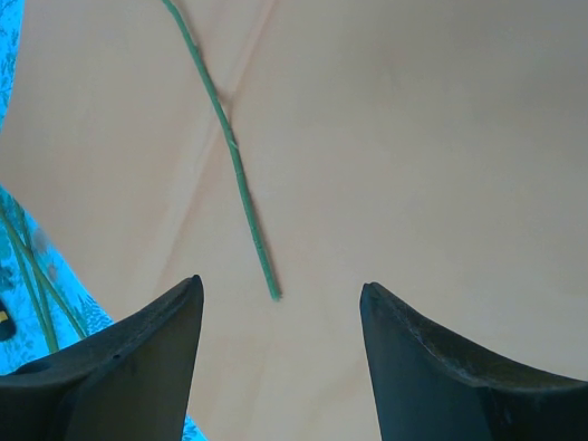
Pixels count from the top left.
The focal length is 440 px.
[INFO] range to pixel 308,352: 30 centimeters.
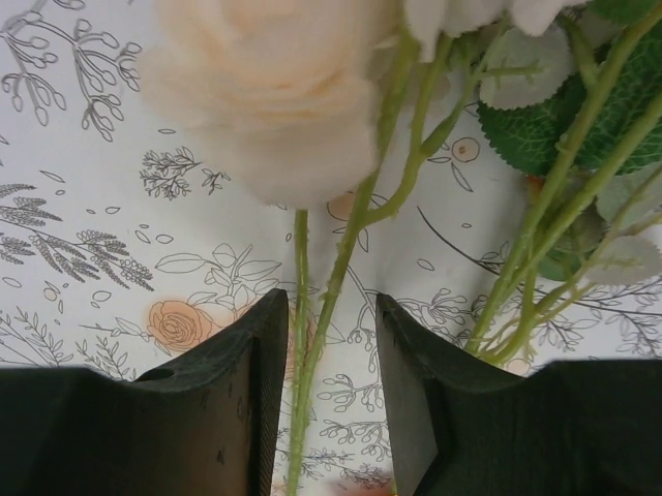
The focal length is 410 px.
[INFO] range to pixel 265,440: 10 centimeters.
